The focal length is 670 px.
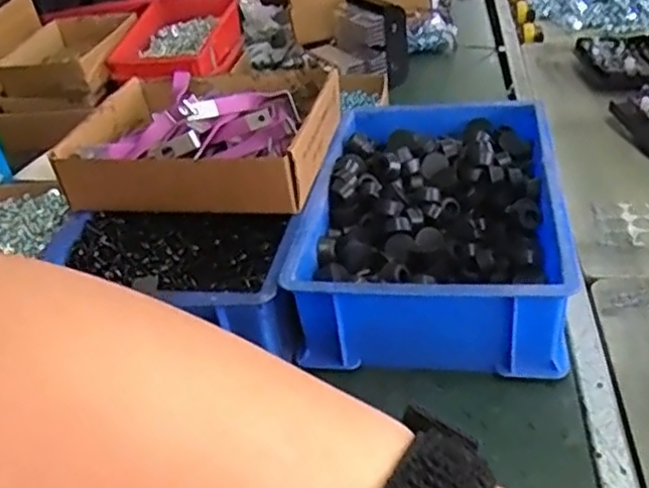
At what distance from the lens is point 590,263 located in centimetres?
58.7

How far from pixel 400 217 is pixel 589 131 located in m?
0.38

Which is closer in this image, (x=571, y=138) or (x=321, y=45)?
(x=571, y=138)

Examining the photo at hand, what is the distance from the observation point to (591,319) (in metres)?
0.52

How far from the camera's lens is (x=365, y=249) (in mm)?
540

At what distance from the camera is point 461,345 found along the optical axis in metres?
0.47

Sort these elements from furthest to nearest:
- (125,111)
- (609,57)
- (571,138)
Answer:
(609,57) > (571,138) > (125,111)

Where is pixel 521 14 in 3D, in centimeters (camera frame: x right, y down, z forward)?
(38.8, -45.2, 131.9)

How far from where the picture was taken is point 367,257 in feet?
1.78

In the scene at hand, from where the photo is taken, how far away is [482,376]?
0.49m

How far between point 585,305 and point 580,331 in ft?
0.11

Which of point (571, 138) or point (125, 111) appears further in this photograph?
point (571, 138)

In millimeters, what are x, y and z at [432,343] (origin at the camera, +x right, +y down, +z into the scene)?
(77, 71, 476)

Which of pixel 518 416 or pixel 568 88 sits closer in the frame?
pixel 518 416

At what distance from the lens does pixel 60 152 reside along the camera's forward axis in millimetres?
572

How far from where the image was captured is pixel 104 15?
3.310ft

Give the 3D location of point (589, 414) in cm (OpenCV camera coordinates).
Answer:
(17.6, 11.4, 44.6)

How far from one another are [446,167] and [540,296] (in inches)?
7.94

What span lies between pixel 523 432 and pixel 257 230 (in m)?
0.26

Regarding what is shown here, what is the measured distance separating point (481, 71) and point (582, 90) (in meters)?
0.18

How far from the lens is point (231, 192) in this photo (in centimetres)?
54.9

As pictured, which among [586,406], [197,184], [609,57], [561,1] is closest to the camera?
[586,406]

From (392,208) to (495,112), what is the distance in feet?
0.64
